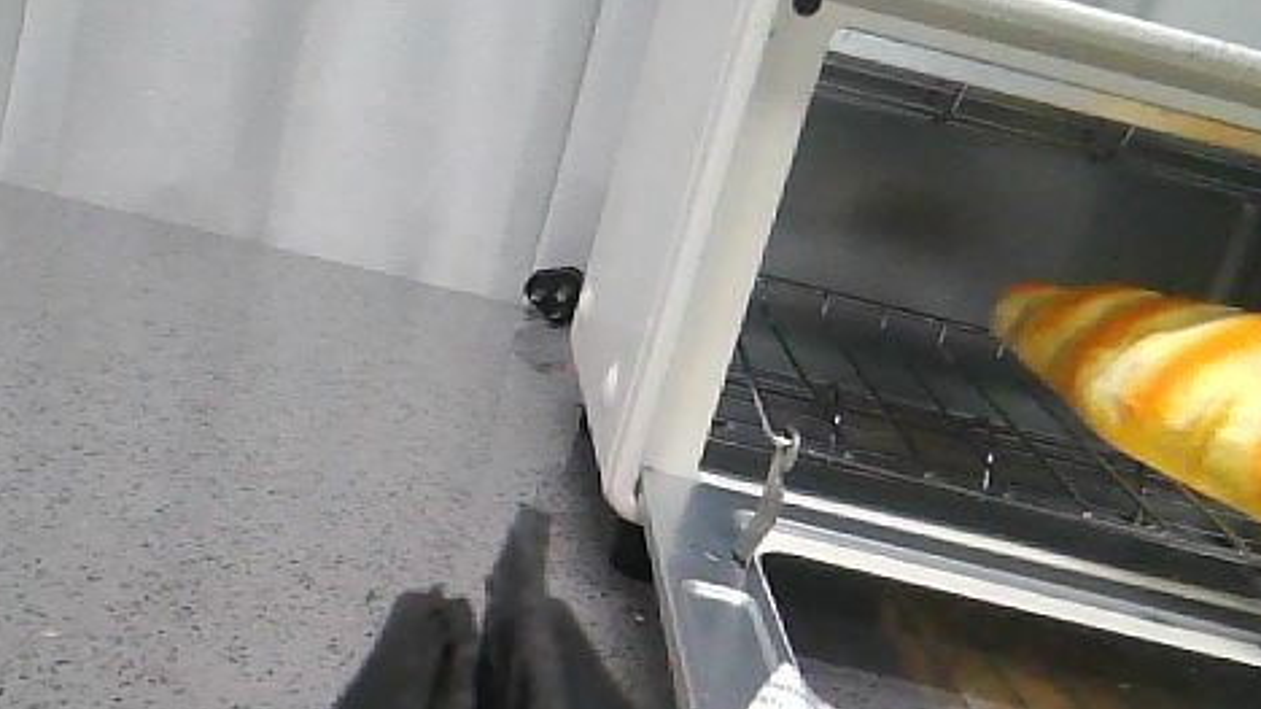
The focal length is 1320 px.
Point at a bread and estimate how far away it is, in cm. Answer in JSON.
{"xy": [1227, 397], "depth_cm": 39.3}
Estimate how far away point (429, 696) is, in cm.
9.9
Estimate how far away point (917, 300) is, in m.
0.622
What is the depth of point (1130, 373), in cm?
41.3
